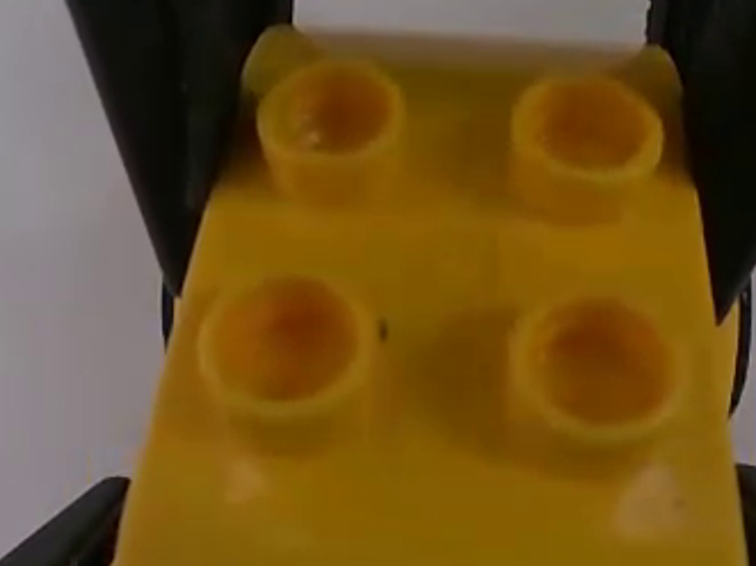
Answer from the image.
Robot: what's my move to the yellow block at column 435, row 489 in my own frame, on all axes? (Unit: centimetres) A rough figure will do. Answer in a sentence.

Go 0 centimeters right, 3 centimeters up and 3 centimeters back.

